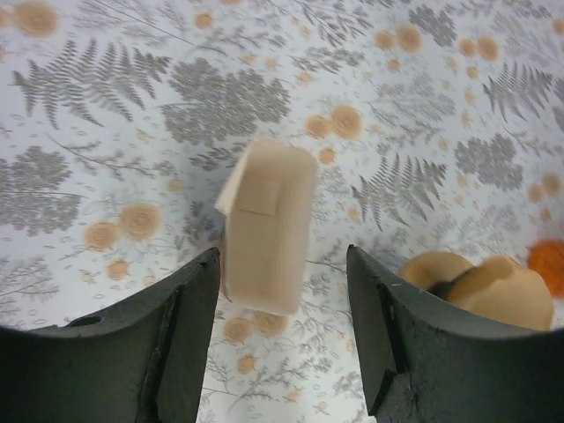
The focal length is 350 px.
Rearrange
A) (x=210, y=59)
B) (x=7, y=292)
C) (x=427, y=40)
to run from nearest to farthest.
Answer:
1. (x=7, y=292)
2. (x=210, y=59)
3. (x=427, y=40)

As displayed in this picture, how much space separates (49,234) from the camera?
0.343m

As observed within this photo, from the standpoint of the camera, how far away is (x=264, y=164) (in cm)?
28.6

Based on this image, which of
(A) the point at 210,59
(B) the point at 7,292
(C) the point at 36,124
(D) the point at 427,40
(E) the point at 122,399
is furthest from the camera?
(D) the point at 427,40

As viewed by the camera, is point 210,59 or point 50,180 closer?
point 50,180

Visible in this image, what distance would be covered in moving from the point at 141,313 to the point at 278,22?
17.69 inches

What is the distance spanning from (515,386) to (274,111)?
410 millimetres

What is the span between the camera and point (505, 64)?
0.547 meters

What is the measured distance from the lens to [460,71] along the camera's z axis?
51.8 centimetres

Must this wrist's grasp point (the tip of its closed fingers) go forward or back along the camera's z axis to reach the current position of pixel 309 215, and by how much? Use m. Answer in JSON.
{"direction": "forward", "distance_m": 0.138}

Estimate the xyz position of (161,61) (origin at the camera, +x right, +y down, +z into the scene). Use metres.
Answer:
(-0.144, -0.174, 0.393)

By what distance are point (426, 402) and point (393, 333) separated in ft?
0.062

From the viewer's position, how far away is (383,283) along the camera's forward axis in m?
0.103

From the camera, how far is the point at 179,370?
0.094 metres

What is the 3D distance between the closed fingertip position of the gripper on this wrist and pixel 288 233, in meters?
0.130

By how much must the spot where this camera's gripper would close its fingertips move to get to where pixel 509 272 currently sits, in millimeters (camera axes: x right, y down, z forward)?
(178, 28, 121)

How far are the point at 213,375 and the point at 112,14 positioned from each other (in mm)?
416

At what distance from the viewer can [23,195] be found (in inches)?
13.39

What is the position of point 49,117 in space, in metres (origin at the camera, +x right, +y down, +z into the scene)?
(-0.246, -0.098, 0.354)

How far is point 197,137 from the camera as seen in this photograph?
396 millimetres

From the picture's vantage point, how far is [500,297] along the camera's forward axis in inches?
10.51

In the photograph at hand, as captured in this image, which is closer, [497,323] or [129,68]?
[497,323]

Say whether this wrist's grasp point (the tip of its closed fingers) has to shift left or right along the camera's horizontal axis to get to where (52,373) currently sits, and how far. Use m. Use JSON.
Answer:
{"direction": "left", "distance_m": 0.031}

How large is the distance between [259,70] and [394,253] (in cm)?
28.9

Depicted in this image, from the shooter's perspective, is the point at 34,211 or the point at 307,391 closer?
the point at 34,211

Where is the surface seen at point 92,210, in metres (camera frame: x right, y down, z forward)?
(-0.203, -0.002, 0.357)

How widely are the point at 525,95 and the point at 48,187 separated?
0.681 metres
